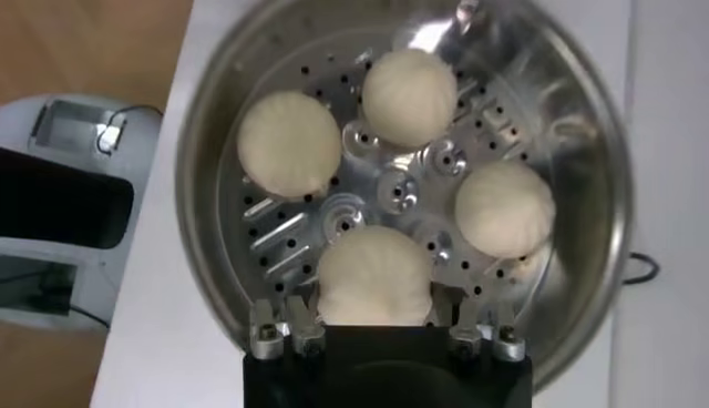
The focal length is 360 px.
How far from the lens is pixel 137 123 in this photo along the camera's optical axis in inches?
37.11

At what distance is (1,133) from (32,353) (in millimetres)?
593

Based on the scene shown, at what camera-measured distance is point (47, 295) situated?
0.852 metres

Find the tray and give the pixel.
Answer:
(399, 192)

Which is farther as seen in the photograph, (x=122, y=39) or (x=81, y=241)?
(x=122, y=39)

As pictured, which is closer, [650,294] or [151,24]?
[650,294]

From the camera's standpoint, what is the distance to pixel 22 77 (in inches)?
42.51

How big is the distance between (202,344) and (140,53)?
43.13 inches

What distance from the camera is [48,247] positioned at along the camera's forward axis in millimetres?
848

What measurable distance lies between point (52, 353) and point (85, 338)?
8.8 centimetres

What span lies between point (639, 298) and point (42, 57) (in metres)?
1.559

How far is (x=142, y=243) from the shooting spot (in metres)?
0.393

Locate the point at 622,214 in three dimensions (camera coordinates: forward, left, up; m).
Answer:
(0.246, -0.180, -0.006)

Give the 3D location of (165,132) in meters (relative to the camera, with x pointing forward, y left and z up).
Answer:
(0.413, 0.221, 0.083)

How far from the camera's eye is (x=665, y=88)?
1.493 feet

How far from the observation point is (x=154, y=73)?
3.683ft

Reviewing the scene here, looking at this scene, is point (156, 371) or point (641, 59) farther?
point (641, 59)

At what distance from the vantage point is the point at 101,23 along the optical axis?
1.123m
